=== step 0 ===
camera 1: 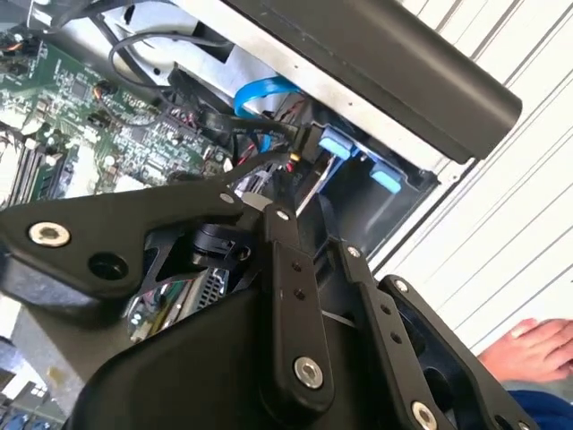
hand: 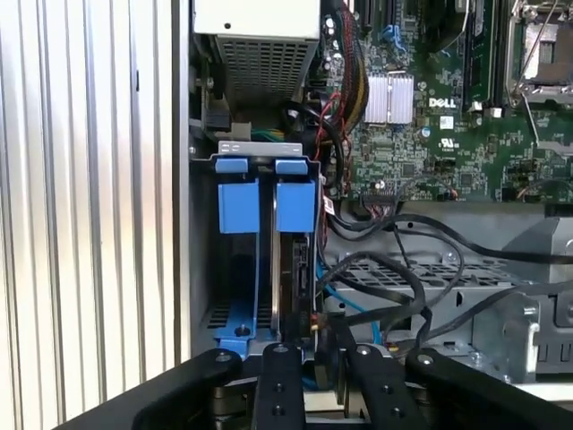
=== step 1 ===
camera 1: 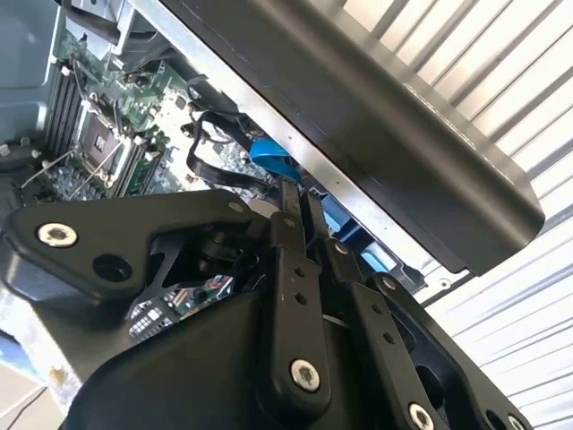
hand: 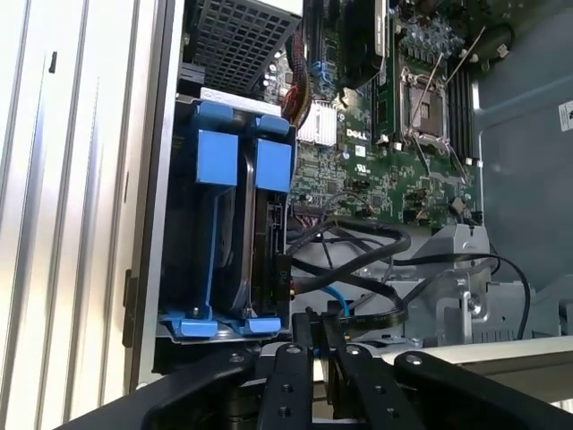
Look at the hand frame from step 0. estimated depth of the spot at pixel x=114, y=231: 34.0 centimeters
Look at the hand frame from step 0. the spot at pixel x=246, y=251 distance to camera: 34.1 centimeters
